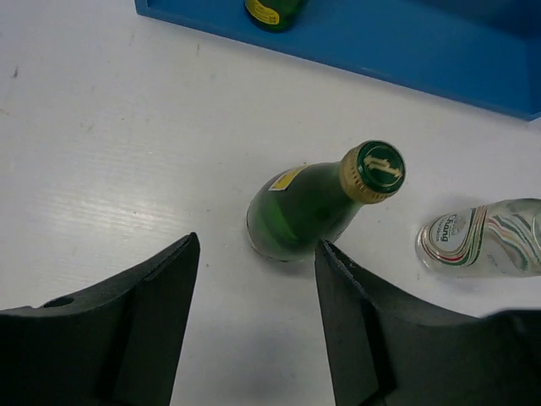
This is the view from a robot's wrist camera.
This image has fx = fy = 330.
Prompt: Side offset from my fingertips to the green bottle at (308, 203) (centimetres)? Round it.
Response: right 3

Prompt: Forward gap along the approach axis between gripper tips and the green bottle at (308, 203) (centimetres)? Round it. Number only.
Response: 4

